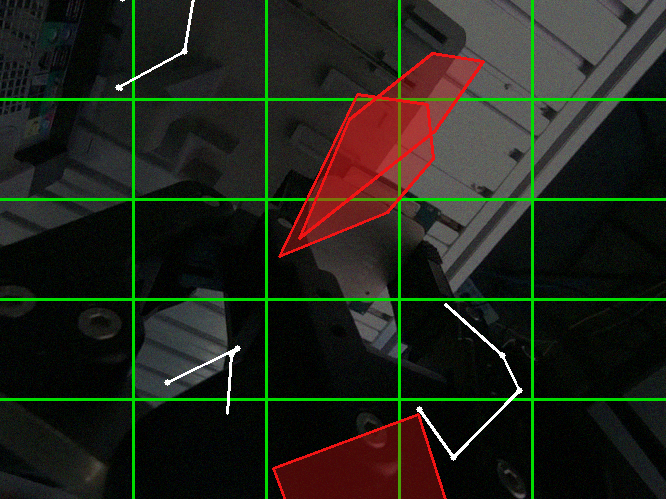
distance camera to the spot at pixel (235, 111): 323 mm.
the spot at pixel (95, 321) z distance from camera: 63 mm.
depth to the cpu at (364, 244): 149 mm.
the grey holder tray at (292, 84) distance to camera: 314 mm.
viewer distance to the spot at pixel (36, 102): 286 mm.
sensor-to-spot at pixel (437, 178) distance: 356 mm.
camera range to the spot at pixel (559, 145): 340 mm.
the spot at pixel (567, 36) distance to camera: 305 mm.
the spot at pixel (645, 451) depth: 1052 mm.
